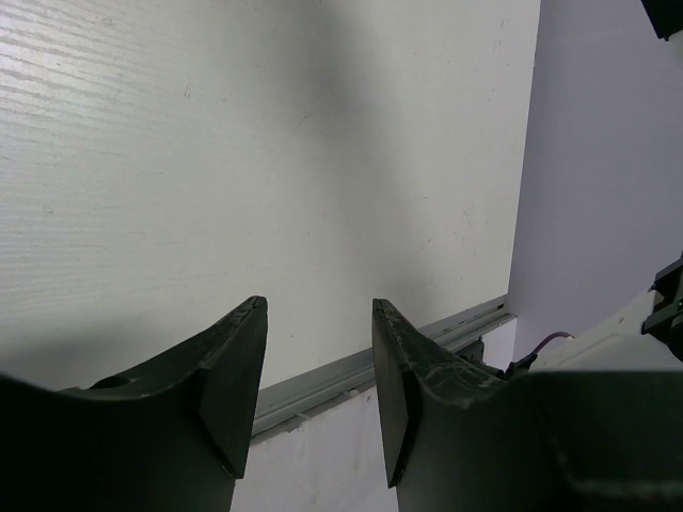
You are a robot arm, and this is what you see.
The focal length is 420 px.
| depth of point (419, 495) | 7.7 centimetres. |
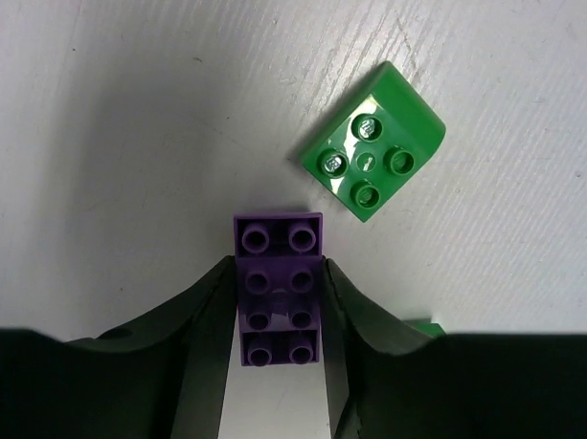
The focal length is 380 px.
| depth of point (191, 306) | 9.3 centimetres. |
